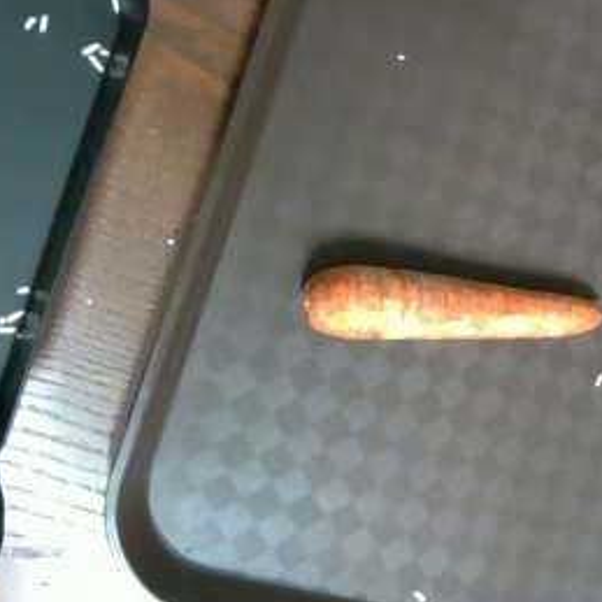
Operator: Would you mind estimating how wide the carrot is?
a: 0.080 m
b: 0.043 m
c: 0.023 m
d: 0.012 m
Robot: c: 0.023 m
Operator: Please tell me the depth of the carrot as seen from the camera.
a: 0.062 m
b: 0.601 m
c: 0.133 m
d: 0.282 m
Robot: d: 0.282 m
